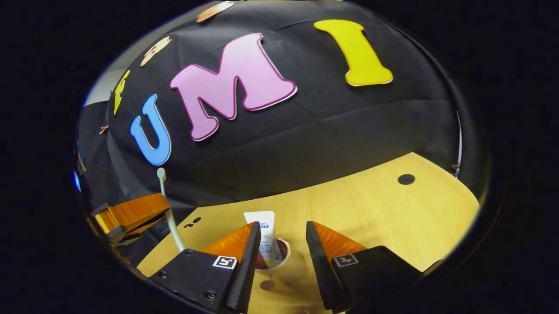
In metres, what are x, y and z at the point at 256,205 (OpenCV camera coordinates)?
(-0.098, 0.204, 0.531)

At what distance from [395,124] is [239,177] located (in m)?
0.596

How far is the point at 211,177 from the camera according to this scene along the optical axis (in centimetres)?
51.7

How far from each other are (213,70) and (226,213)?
2.037 feet

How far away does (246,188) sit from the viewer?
54.1cm

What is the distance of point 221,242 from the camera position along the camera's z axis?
9.1 centimetres

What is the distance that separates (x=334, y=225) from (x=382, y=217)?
116mm

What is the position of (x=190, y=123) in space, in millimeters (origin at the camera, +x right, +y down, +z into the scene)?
(-297, -139, 380)

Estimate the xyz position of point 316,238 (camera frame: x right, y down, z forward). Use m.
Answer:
(0.031, 0.075, 0.100)

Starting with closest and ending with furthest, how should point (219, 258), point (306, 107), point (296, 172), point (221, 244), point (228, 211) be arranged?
1. point (219, 258)
2. point (221, 244)
3. point (306, 107)
4. point (296, 172)
5. point (228, 211)

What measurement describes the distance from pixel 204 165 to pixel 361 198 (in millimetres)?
539

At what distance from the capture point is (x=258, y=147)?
0.421 metres

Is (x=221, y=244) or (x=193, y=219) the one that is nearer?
(x=221, y=244)

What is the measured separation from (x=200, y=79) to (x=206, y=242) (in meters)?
0.618

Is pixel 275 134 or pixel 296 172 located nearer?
pixel 275 134

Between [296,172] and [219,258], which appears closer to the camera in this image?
[219,258]

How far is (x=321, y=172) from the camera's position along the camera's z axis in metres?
0.460

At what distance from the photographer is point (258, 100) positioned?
1.133 feet

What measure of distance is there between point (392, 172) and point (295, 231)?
0.361m

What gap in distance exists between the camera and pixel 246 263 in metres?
0.067

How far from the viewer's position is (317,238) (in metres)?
0.099

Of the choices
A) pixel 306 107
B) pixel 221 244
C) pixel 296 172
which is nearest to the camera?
pixel 221 244

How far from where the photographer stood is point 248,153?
433 millimetres
